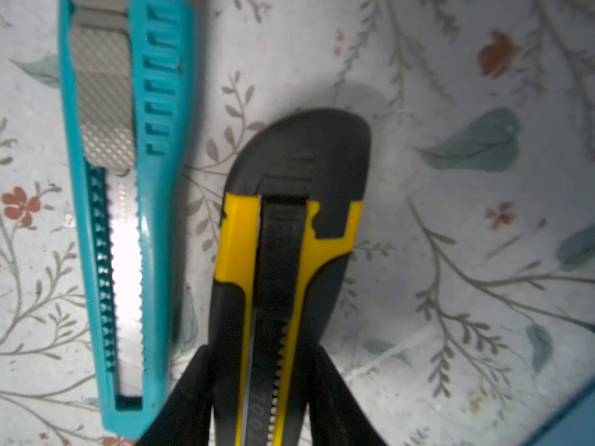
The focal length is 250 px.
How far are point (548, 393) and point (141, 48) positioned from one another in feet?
0.652

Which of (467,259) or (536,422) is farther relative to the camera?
(536,422)

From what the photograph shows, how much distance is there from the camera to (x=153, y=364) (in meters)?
0.084

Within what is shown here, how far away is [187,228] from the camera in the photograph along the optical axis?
84 millimetres

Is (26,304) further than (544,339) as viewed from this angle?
No

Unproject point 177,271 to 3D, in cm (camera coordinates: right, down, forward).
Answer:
(-4.5, 1.7, 8.8)

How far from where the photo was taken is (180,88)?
0.062 metres

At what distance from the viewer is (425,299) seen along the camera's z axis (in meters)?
0.106

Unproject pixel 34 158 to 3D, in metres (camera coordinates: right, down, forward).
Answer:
(-0.085, -0.020, 0.069)

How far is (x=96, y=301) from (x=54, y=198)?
3.6 centimetres

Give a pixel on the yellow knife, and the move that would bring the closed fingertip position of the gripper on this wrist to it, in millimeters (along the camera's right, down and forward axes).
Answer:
(289,239), offset (12, -45, -28)

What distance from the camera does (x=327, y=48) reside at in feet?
0.250

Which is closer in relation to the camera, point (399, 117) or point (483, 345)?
point (399, 117)

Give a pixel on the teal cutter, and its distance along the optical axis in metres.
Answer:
[111, 193], 0.073 metres

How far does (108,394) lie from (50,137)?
8.8cm

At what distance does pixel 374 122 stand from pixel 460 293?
0.072 m

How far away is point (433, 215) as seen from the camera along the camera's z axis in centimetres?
9.7

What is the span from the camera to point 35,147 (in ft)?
0.226

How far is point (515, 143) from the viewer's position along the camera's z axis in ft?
0.309
